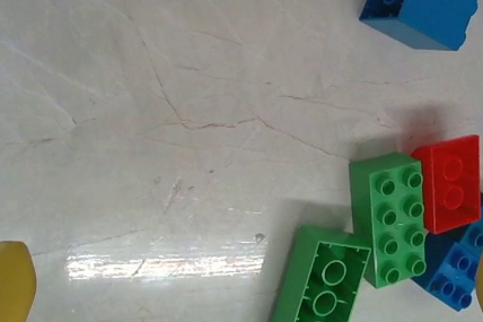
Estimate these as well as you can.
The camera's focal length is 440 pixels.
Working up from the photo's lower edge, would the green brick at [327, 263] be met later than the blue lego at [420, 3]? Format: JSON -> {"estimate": "no"}
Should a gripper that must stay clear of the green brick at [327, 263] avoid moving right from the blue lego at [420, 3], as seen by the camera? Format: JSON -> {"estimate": "no"}
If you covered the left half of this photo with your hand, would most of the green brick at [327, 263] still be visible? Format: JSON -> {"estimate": "yes"}
